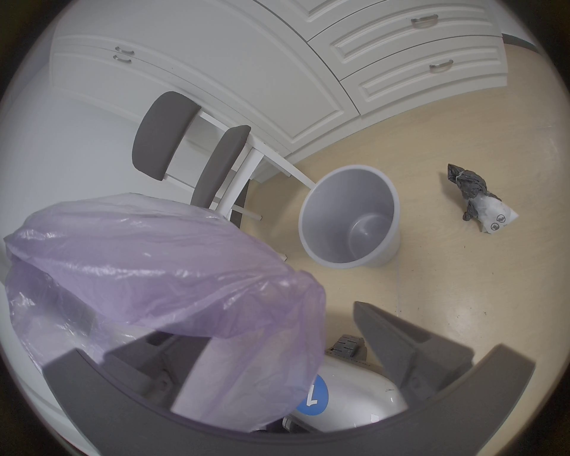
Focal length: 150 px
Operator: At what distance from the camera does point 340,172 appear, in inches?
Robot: 13.3
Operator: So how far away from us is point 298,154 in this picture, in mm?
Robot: 818
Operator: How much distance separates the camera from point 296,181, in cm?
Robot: 83.4
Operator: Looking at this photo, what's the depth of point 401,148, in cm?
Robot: 45.0
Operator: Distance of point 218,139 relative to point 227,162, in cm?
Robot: 51.4
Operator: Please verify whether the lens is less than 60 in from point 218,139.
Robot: Yep
